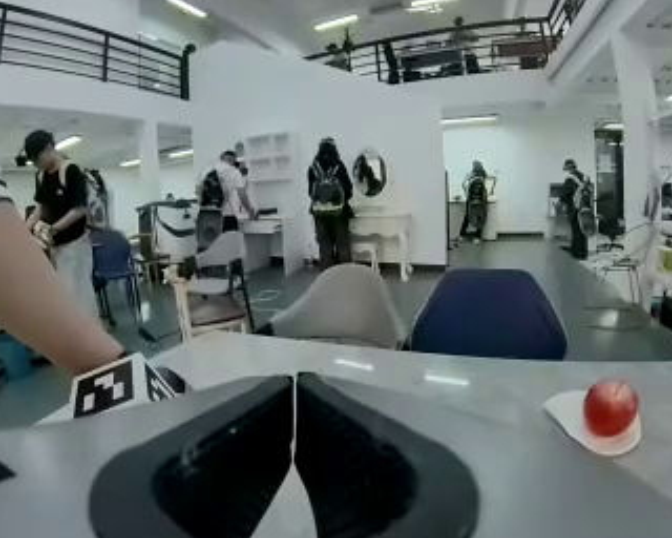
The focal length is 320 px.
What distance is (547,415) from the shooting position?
463mm

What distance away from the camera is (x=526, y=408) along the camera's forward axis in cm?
49.2

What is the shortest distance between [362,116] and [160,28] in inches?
194.27

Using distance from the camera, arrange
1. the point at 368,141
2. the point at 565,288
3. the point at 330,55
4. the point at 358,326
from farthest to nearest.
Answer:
1. the point at 330,55
2. the point at 368,141
3. the point at 565,288
4. the point at 358,326

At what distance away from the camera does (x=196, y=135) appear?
453.2 cm

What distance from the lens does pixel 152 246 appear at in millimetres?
3565

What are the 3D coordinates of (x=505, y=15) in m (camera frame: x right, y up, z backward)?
(4.285, 5.834, -5.814)

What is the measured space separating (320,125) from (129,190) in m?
4.861

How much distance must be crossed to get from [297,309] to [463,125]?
18.128ft

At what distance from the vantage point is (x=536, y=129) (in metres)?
4.941

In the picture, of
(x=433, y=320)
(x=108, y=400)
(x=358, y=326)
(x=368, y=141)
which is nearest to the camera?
(x=108, y=400)

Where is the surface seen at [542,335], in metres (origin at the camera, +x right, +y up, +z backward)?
(0.584, -0.198, -0.842)

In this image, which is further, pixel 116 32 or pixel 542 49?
pixel 542 49

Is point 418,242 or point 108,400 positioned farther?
point 418,242

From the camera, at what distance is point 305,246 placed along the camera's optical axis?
170.44 inches

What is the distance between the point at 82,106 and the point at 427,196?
180.82 inches

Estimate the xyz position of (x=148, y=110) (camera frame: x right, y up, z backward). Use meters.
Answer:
(-2.799, 2.331, -3.854)

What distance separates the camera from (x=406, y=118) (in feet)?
11.759

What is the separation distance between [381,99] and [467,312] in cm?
348.7

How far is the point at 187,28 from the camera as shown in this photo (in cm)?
524.2

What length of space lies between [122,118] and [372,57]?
452.5 cm

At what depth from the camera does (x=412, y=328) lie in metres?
0.941

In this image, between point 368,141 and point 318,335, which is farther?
point 368,141
